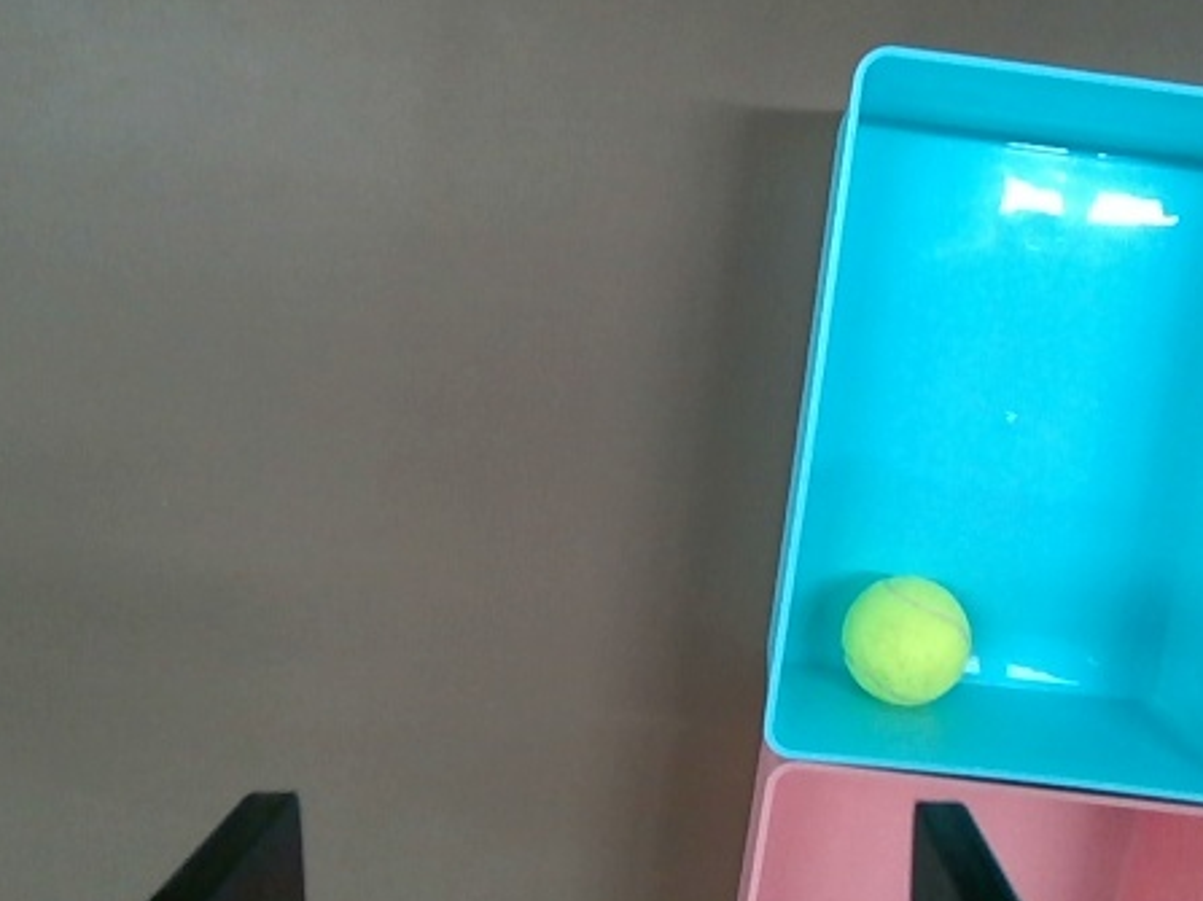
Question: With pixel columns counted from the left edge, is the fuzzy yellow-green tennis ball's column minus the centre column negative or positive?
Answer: positive

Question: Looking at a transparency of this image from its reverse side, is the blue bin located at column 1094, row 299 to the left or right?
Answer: left

